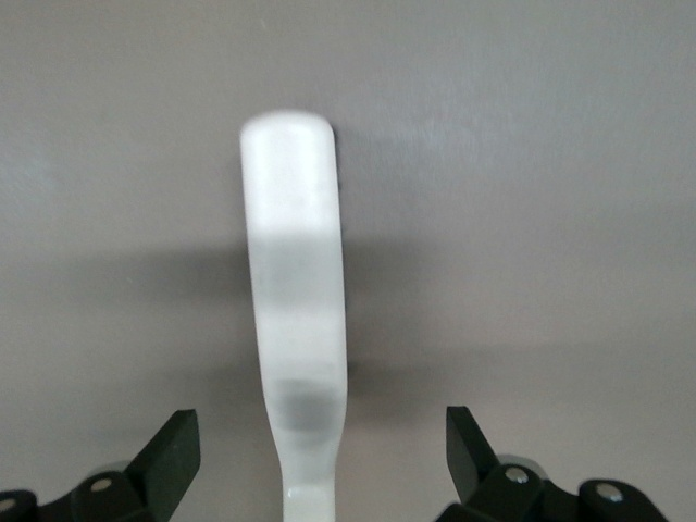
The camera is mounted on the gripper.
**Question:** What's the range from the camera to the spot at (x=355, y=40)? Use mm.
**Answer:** 200 millimetres.

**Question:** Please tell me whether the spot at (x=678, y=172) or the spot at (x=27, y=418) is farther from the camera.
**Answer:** The spot at (x=27, y=418) is further.

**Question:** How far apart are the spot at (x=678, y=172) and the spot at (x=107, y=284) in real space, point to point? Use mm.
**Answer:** Best guess: 300 millimetres.

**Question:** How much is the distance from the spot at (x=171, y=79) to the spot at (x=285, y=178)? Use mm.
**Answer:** Looks like 92 millimetres.

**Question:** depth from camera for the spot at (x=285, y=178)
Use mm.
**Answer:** Roughly 168 millimetres from the viewpoint.

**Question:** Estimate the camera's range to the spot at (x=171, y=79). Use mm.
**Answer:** 205 millimetres from the camera.

